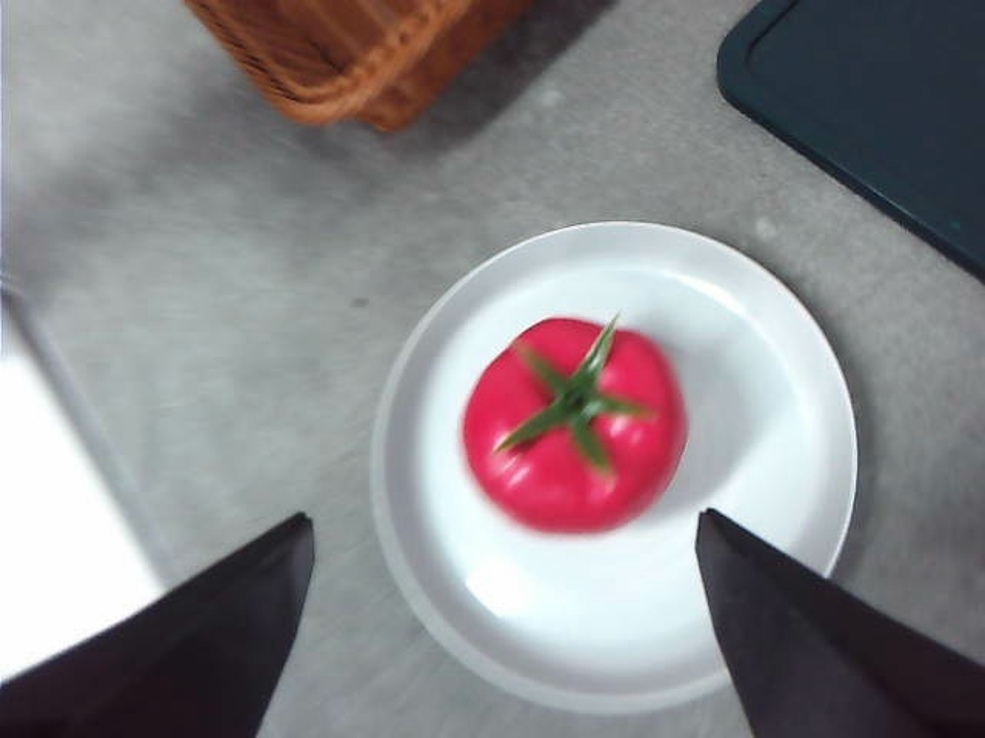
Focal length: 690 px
Query: need to line up on the plate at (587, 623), how much each way
1: right: 31 mm / up: 116 mm 2: left: 31 mm / up: 116 mm 3: right: 31 mm / down: 116 mm 4: left: 31 mm / down: 116 mm
Result: 3
Query: How far from the tips of my gripper is the tomato?
1: 247 mm 2: 113 mm 3: 540 mm 4: 1178 mm
Result: 2
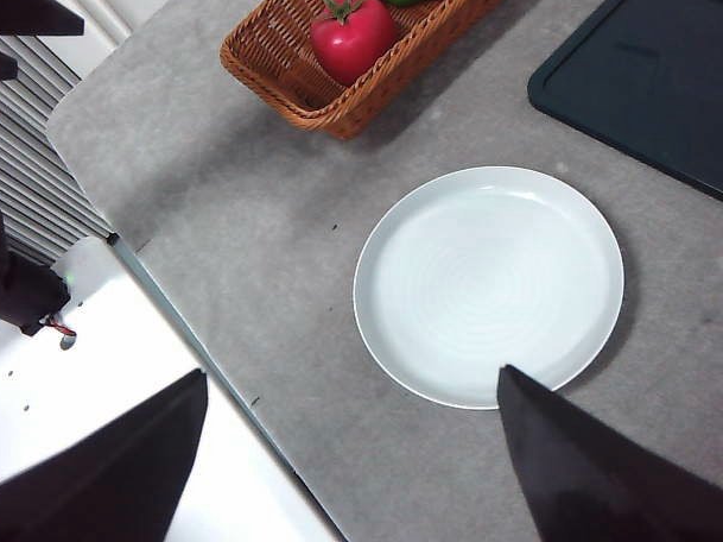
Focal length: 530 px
Query: need to line up on the dark tray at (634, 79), how much each way
1: right: 218 mm / up: 48 mm 2: left: 218 mm / down: 48 mm 3: left: 218 mm / up: 48 mm 4: right: 218 mm / down: 48 mm
Result: 1
Query: How far from the tips of my gripper is the tomato at (357, 30)?
1: 400 mm 2: 229 mm
Result: 1
